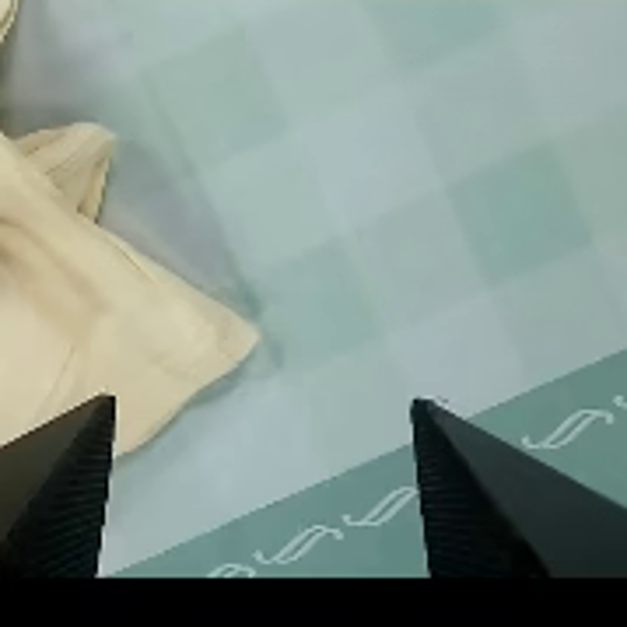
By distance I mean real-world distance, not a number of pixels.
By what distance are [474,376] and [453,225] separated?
0.176ft

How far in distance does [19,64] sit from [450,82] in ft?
0.475

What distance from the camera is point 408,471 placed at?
304 mm

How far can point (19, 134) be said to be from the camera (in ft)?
0.924

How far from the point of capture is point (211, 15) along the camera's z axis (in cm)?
27.7

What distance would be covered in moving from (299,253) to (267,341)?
0.107 feet

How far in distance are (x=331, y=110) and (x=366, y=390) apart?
0.098 meters

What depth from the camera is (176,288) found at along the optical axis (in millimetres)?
280

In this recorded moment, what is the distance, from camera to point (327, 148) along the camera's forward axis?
28.5cm

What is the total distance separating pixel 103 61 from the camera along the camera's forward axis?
0.278 meters

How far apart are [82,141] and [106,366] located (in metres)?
0.075

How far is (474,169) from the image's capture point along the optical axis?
287mm

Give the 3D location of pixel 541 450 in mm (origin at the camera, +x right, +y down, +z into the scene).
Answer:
(81, 49, 304)

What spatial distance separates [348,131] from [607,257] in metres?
0.099

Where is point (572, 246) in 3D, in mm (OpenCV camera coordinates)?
(89, -23, 293)

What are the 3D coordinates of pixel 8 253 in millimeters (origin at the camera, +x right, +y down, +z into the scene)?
(-100, -19, 271)

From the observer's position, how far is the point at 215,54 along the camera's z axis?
279mm

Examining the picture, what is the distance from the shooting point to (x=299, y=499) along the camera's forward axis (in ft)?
1.000
